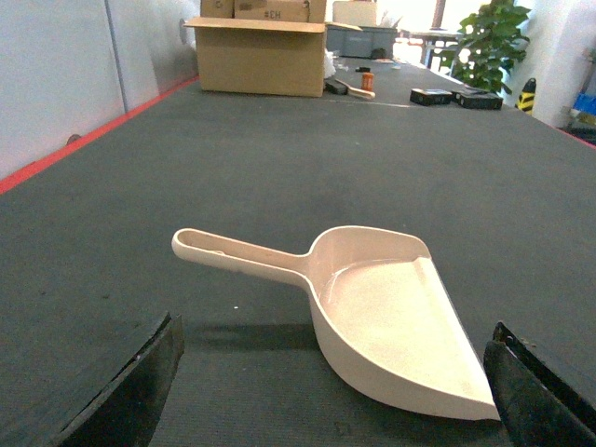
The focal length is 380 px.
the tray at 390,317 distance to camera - 382 millimetres
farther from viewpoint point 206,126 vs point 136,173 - point 206,126
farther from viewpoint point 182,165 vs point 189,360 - point 182,165
